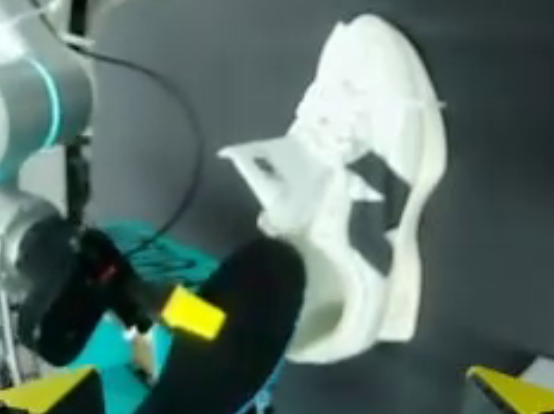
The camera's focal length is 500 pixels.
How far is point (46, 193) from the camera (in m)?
3.065
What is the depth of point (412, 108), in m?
0.379
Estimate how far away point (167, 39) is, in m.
0.721
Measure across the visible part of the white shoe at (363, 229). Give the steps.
Physical span: about 23.8 cm
Opposite edges: (314, 79), (399, 339)
Span in the image = sqrt((399 - 314)^2 + (339 - 79)^2) = 274 px
